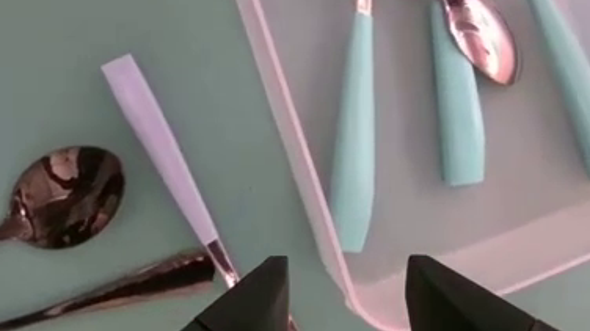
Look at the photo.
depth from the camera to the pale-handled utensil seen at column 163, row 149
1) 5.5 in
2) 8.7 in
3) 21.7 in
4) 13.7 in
2)
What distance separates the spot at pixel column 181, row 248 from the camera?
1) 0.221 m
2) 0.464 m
1)
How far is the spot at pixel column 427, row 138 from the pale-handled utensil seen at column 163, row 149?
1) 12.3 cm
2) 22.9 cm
1)
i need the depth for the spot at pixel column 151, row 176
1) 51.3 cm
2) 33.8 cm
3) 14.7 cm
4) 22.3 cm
4)
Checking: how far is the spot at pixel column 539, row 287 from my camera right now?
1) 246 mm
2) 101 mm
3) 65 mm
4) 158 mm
1)
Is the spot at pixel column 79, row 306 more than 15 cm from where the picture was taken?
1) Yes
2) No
1)
